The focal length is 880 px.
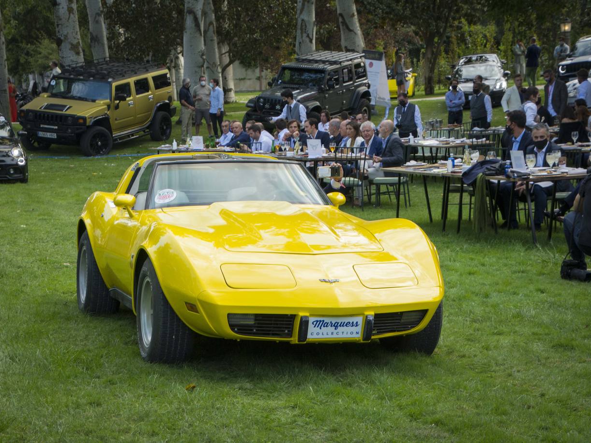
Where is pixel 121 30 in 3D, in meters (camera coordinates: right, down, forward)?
(-9.97, -10.96, 50.55)

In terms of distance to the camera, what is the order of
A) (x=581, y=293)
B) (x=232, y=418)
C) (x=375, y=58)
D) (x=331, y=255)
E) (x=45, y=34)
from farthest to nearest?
(x=45, y=34) > (x=375, y=58) > (x=581, y=293) > (x=331, y=255) > (x=232, y=418)

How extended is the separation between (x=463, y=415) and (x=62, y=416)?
7.55 feet

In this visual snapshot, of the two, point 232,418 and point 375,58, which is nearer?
point 232,418

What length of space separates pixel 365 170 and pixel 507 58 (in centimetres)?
3882

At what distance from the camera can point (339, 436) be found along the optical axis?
4.74 metres

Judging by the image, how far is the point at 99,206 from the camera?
8074 millimetres

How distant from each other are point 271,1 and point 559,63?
17.8 meters

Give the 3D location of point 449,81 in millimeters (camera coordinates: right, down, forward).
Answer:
(5856, -5351, 33662)

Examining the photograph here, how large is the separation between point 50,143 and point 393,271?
23168 mm

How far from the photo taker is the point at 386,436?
474 cm

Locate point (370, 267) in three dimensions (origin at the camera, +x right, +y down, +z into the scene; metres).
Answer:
(0.51, 0.31, 5.98)

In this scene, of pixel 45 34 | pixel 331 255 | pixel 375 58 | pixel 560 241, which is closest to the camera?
pixel 331 255

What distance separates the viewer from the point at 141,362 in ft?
20.2

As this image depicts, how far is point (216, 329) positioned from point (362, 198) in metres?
9.66

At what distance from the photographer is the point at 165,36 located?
43.9 meters

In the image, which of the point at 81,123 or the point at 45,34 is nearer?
the point at 81,123

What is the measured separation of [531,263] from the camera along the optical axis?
396 inches

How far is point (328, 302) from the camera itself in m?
5.58

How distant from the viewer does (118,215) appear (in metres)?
7.41

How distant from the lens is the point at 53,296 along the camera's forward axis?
8.85 meters

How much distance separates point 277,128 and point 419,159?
346cm

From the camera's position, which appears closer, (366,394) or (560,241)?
(366,394)
